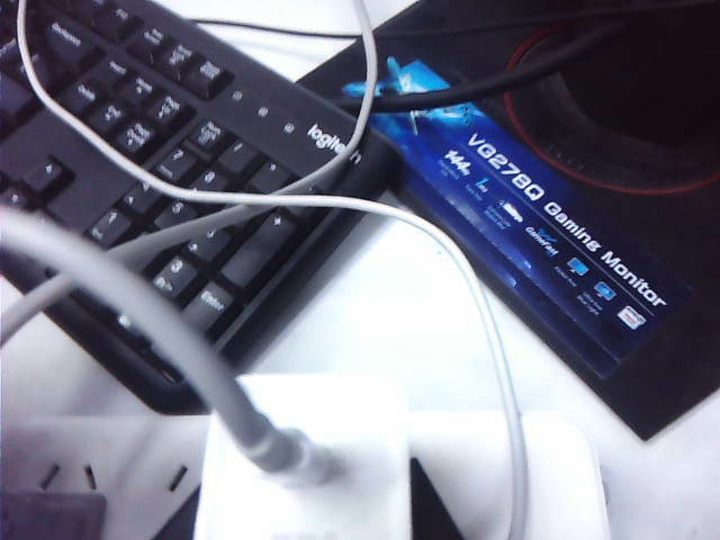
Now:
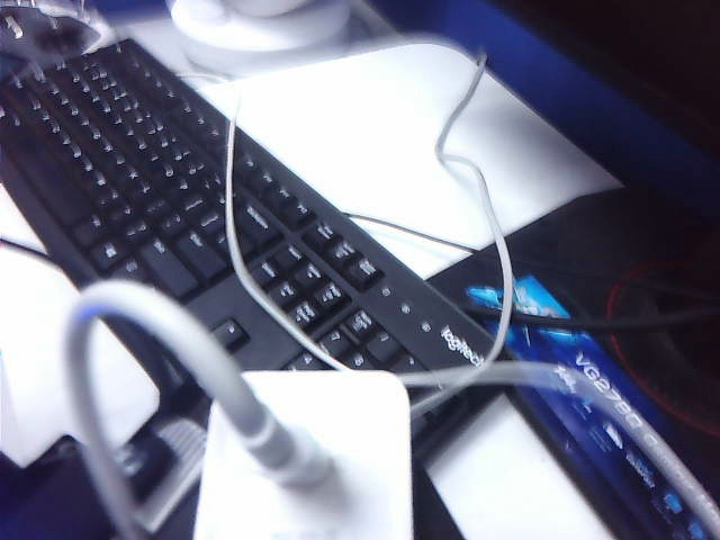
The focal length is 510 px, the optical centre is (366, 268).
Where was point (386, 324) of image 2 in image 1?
[240, 132]
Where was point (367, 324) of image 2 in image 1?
[215, 134]
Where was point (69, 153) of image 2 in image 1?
out of view
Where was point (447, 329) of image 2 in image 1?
[314, 126]
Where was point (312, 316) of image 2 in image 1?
[147, 137]
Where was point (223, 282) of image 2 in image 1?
[34, 118]
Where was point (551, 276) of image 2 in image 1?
[440, 56]
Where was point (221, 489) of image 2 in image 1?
on the gripper
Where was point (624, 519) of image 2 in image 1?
[527, 292]
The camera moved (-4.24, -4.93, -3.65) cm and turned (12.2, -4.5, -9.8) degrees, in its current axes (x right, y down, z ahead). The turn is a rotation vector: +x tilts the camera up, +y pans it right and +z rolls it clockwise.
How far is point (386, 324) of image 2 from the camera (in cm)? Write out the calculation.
In image 1: (240, 132)
Lens distortion: small
Corrected for the turn = (240, 132) rotated by (-12.2, 4.5, 9.8) degrees = (300, 229)
Shift in y = 229 − 324 = -95 px
Pixels from centre = 229 − 268 = -39 px
Depth = (focal length × move down − pixels from centre × move ahead) ÷ shift = (510 × (-4.93) − (-39) × (-3.65)) ÷ (-95) = (-2514.3 − 142.35) ÷ (-95) = -2656.65 ÷ (-95) = 28.0 cm
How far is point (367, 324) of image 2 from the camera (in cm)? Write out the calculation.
In image 1: (215, 134)
Lens distortion: small
Corrected for the turn = (215, 134) rotated by (-12.2, 4.5, 9.8) degrees = (277, 228)
Shift in y = 228 − 324 = -96 px
Pixels from centre = 228 − 268 = -40 px
Depth = (focal length × move down − pixels from centre × move ahead) ÷ shift = (510 × (-4.93) − (-40) × (-3.65)) ÷ (-96) = (-2514.3 − 146) ÷ (-96) = -2660.3 ÷ (-96) = 27.7 cm
